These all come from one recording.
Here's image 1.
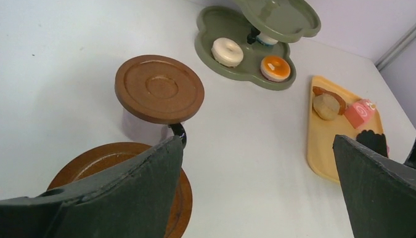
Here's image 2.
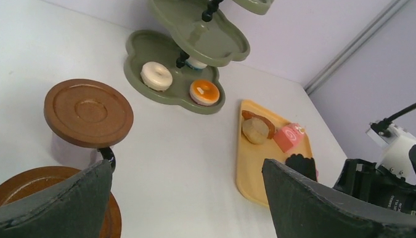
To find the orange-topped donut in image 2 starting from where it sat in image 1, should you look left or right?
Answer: Left
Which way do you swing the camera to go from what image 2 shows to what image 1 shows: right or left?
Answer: Left
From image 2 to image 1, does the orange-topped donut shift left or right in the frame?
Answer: Right
